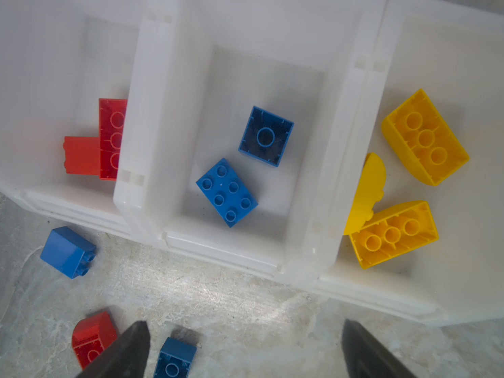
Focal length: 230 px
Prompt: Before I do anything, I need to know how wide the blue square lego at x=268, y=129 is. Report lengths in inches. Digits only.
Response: 1.3

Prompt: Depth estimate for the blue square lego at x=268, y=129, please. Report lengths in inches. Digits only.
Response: 6.6

